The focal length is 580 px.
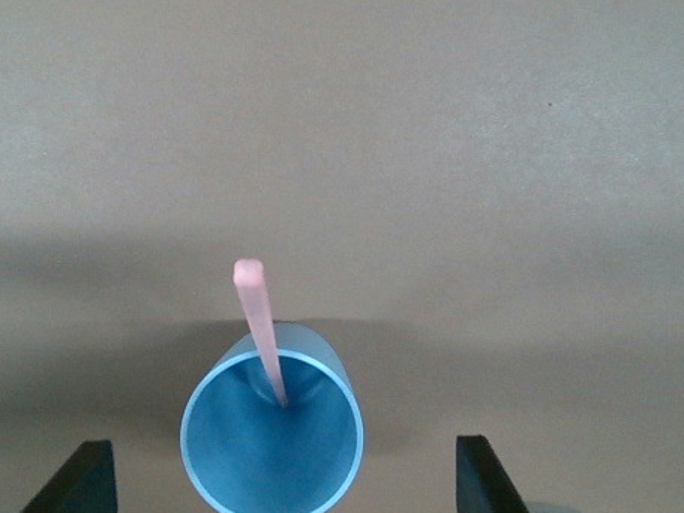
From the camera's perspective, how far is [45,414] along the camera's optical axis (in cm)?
35.0

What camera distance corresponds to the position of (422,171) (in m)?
0.337

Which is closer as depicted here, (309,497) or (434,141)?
(309,497)

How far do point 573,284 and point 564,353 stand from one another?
4.2 cm

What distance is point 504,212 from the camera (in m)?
0.341

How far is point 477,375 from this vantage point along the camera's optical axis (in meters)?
0.354

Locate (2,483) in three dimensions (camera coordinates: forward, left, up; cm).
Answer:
(35.5, 21.0, -14.0)

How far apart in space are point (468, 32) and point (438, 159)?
7.4 centimetres

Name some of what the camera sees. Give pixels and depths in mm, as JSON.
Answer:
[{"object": "blue cup", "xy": [272, 449], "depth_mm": 315}, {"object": "pinkish-red chopstick", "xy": [257, 323], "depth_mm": 212}]

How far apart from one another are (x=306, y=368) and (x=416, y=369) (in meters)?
0.066

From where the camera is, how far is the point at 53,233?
33.6cm

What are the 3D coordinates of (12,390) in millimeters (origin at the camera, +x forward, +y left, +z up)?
(348, 200, -81)

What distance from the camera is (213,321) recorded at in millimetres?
345

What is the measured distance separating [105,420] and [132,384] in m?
0.029

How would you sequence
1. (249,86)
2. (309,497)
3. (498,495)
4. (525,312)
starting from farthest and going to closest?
(525,312), (249,86), (309,497), (498,495)

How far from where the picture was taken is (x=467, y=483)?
5.49 inches

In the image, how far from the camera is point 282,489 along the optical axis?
0.280m

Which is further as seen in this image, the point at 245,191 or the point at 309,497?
the point at 245,191
